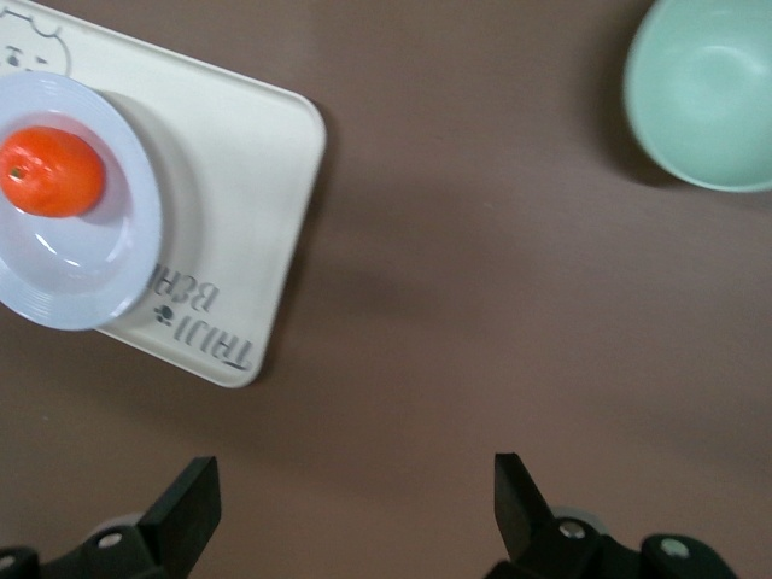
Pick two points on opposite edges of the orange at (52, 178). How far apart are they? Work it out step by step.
Physical size ≈ 7.4 cm
Edges: (52, 128), (52, 216)
Size in the image = 216 - 128 = 88 px
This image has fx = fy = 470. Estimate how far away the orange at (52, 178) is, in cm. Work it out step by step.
Distance from the camera = focal length · physical size / size in the image = 470 · 7.4 / 88 = 39.5 cm
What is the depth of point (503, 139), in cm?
35.0
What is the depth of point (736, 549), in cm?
37.5
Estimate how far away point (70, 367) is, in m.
0.482
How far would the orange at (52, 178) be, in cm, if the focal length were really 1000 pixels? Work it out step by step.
Distance from the camera = focal length · physical size / size in the image = 1000 · 7.4 / 88 = 84.1 cm
